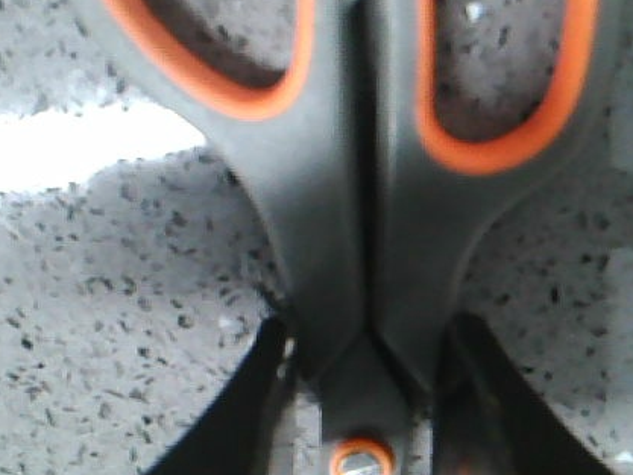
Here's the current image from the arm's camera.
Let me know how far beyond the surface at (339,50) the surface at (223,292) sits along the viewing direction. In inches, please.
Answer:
1 inch
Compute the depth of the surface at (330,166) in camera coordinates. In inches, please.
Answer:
4 inches
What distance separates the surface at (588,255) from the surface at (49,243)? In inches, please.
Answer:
4 inches
